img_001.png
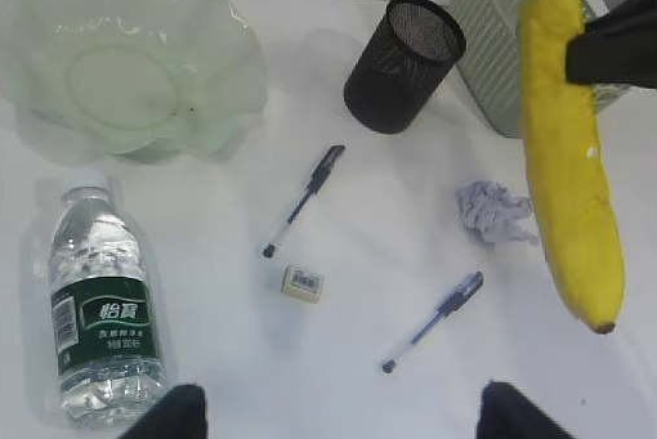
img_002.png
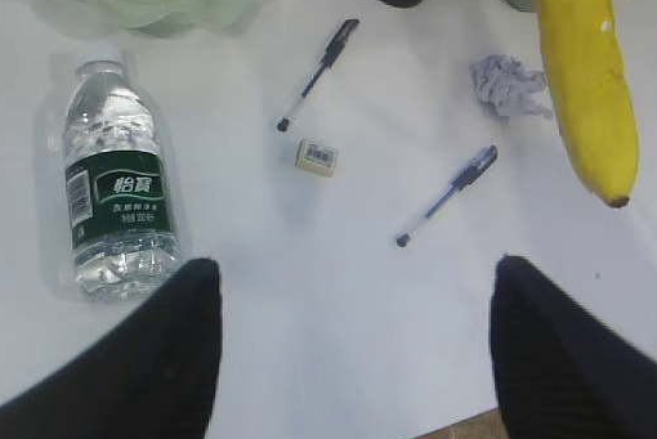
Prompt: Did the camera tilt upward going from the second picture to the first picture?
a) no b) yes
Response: b

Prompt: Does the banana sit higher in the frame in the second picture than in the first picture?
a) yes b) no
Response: a

